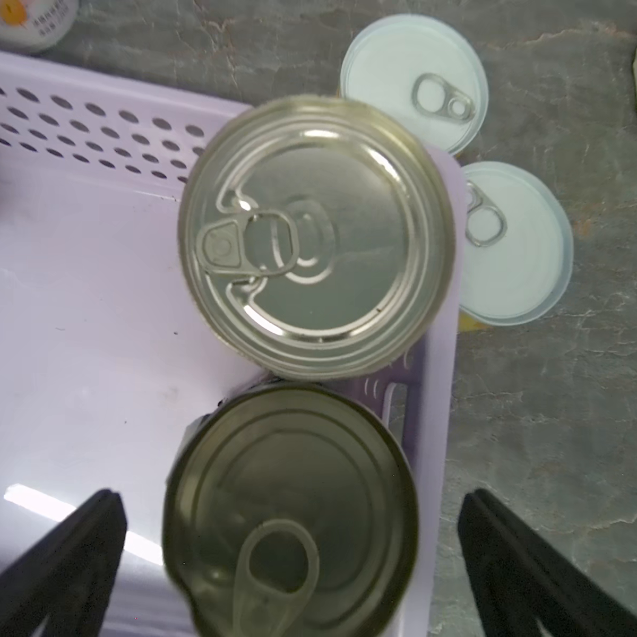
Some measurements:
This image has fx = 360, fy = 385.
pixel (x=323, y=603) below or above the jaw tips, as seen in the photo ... Below
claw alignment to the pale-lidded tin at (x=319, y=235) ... Right by 0.9 cm / up by 5.8 cm
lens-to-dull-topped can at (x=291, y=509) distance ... 10.1 cm
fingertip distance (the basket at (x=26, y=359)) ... 18.5 cm
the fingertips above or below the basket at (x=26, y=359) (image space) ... Below
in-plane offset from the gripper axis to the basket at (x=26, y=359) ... Left by 15.0 cm / down by 2.5 cm
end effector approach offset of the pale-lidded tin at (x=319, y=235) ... 4.4 cm
